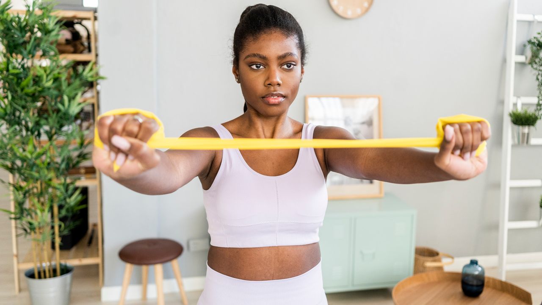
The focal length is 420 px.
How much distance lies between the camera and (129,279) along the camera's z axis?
286cm

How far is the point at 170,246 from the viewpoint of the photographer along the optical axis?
2865mm

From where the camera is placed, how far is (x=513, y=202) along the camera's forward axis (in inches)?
144

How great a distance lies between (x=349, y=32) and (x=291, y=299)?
2566mm

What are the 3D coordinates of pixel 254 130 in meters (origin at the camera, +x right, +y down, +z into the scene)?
(-0.05, -0.06, 1.16)

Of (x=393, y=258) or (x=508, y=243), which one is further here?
(x=508, y=243)

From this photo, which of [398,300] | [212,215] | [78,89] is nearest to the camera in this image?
[212,215]

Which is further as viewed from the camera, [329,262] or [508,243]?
[508,243]

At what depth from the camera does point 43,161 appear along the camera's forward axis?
8.95ft

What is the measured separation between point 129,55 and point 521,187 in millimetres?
3379

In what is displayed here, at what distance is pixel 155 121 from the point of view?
0.73m

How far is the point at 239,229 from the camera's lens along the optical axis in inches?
41.3

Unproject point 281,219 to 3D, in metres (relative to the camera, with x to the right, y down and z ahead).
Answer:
(0.03, 0.17, 1.06)

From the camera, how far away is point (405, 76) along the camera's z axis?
11.0 ft

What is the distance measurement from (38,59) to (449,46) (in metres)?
3.10

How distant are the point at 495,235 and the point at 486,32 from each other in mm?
1739

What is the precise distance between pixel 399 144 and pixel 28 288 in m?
2.94

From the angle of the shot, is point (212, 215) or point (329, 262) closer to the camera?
point (212, 215)

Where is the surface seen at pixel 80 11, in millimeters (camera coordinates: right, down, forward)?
(-1340, -991, 2961)

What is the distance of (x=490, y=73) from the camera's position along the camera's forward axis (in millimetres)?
3506

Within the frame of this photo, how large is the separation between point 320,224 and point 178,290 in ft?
8.03

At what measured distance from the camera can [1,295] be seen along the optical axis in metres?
3.12

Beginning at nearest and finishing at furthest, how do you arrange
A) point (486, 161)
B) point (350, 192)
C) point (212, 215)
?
1. point (486, 161)
2. point (212, 215)
3. point (350, 192)
